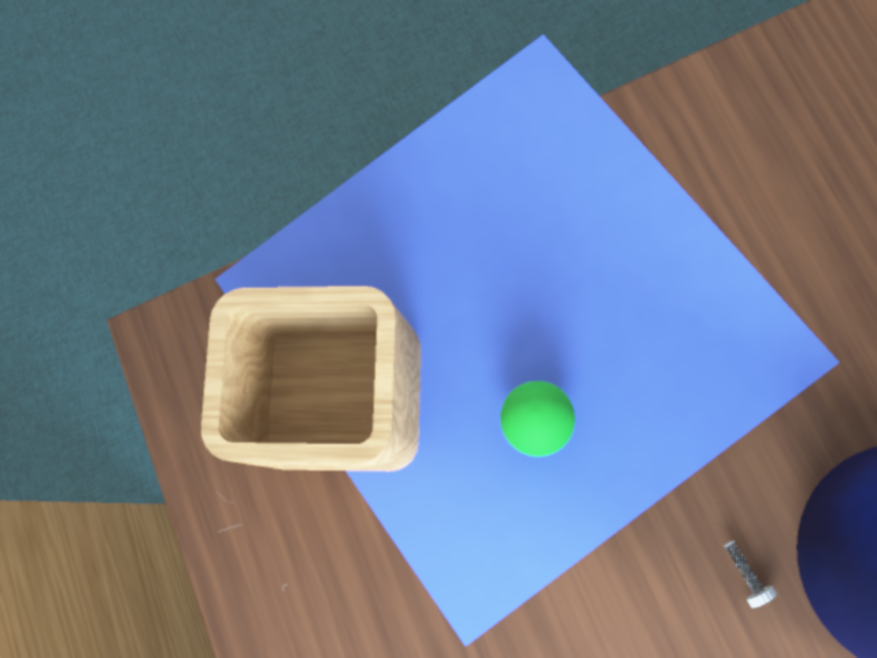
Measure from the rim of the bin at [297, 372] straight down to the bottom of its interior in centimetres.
7 centimetres
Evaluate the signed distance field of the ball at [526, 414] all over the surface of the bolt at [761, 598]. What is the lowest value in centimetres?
9 centimetres
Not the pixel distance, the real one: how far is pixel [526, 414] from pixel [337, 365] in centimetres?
12 centimetres
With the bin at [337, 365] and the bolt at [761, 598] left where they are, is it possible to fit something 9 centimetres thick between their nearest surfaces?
yes
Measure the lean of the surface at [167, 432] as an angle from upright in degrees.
90 deg
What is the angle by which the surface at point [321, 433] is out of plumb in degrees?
90 deg
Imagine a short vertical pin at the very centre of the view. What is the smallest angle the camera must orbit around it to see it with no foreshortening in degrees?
75 deg
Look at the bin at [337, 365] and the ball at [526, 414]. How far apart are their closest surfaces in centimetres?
5 centimetres
